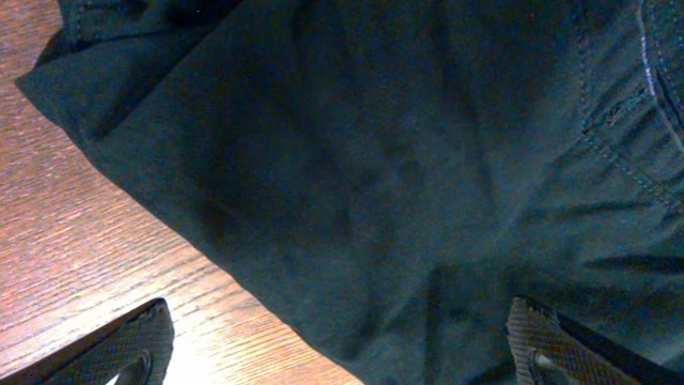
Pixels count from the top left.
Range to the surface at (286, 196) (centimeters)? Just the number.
14.1
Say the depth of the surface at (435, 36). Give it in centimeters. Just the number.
14.0
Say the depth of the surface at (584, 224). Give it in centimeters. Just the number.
16.3
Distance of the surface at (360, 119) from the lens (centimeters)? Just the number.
14.2
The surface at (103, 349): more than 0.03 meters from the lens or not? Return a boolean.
True
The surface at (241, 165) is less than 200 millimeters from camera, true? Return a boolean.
True
